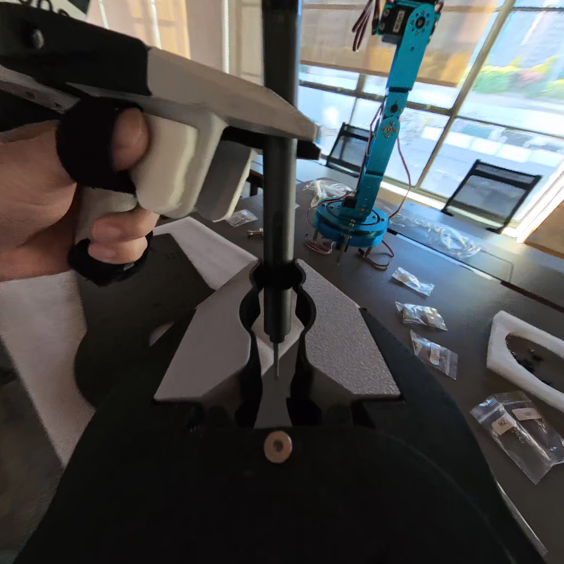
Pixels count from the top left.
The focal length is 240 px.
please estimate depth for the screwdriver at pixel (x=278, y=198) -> 0.112 metres.
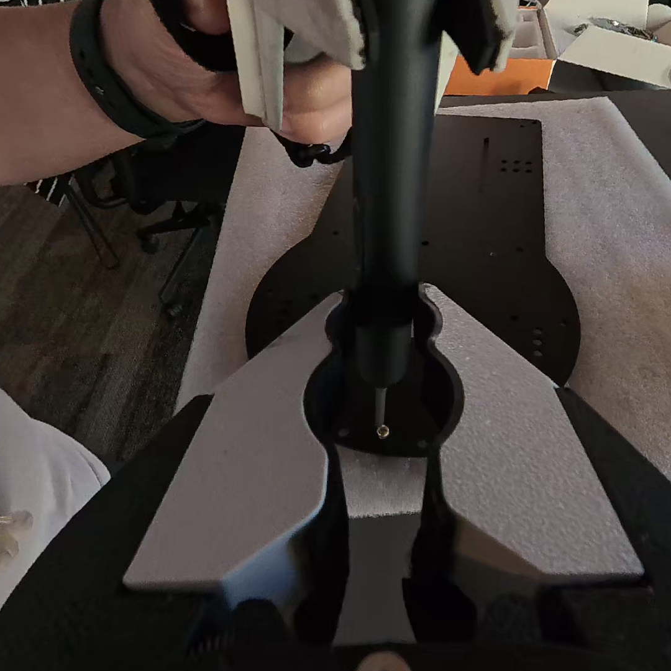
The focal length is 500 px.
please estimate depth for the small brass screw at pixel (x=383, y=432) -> 0.190 metres.
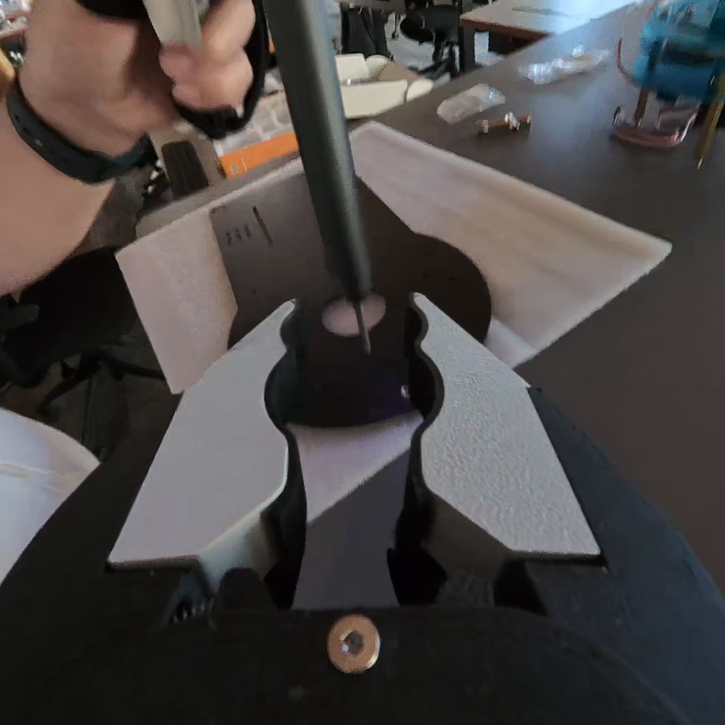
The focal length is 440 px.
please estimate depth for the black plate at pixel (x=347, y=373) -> 0.234 metres.
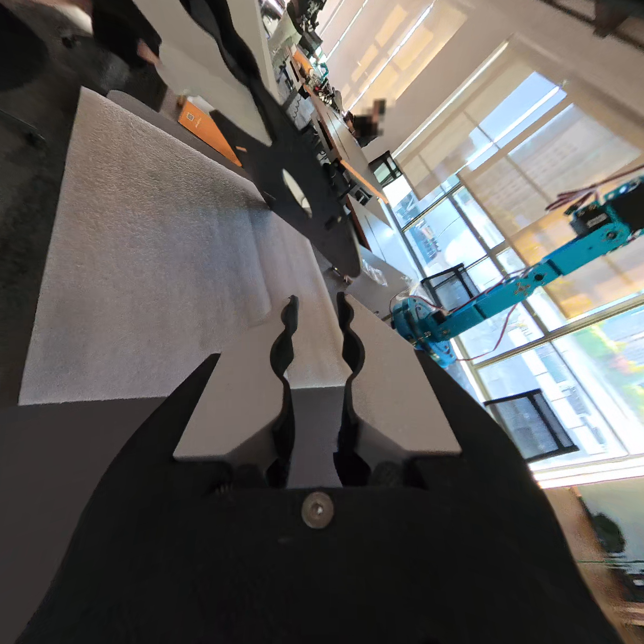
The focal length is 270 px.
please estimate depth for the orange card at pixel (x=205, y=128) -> 1.001 metres.
